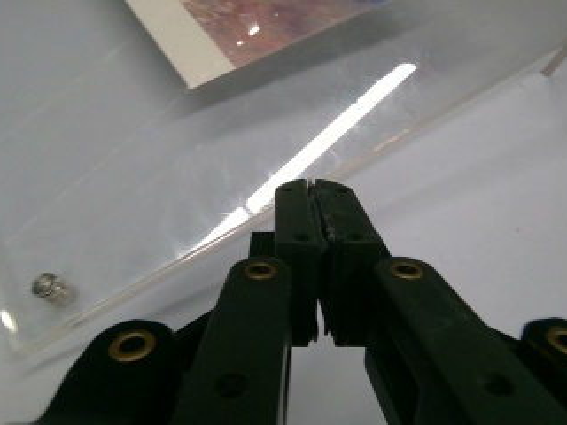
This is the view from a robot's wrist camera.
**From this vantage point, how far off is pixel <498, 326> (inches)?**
5.9 inches

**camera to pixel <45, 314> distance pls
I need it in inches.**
5.1 inches

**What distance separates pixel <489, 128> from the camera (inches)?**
8.6 inches

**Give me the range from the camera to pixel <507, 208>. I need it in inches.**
7.3 inches

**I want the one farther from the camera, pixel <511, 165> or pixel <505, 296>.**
Pixel <511, 165>

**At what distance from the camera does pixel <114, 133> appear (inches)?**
6.9 inches

